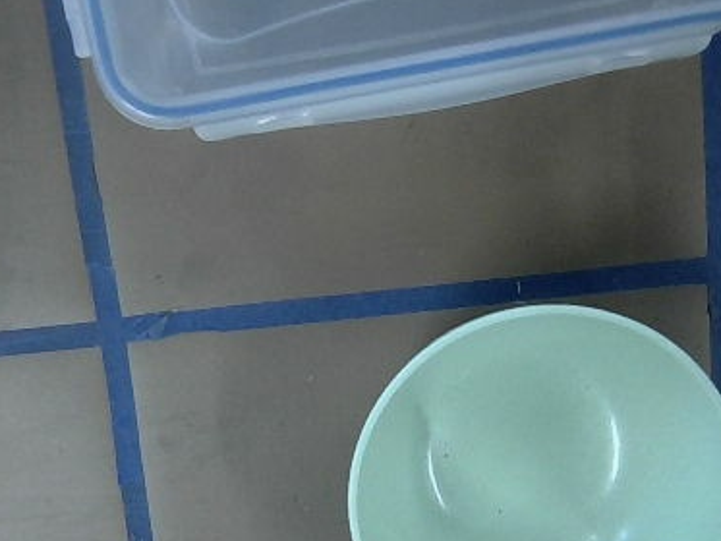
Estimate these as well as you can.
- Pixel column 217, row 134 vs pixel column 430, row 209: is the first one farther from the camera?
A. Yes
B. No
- B
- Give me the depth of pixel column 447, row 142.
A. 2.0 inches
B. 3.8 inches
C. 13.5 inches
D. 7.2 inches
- C
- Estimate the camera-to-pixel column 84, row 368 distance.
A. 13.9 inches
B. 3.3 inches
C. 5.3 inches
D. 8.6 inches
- A
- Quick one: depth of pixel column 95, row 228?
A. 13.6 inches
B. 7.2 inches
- A
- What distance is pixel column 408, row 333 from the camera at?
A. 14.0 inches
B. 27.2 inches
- A
